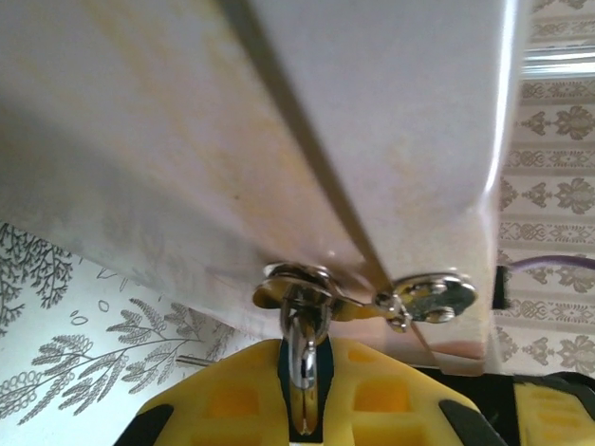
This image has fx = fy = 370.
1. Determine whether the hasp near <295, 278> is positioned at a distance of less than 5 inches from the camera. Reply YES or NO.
YES.
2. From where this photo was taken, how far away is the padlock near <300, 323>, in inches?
Around 2.8 inches.
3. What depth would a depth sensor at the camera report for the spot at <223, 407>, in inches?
Around 2.8 inches.
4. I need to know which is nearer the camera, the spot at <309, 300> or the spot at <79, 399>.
The spot at <309, 300>.
